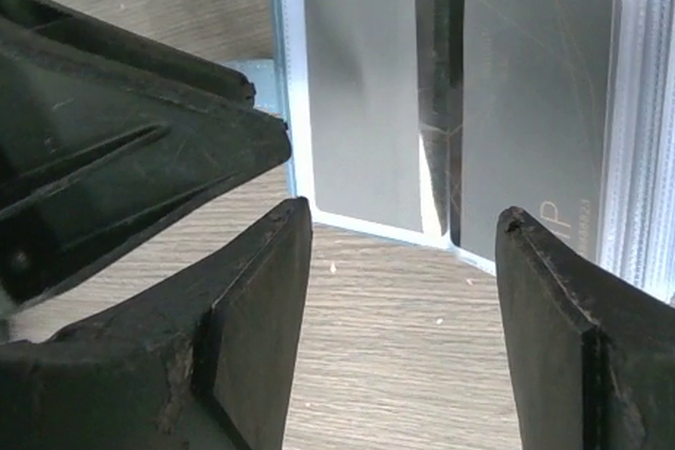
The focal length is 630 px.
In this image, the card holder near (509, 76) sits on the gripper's right.
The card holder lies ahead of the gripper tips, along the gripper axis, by 49 millimeters.
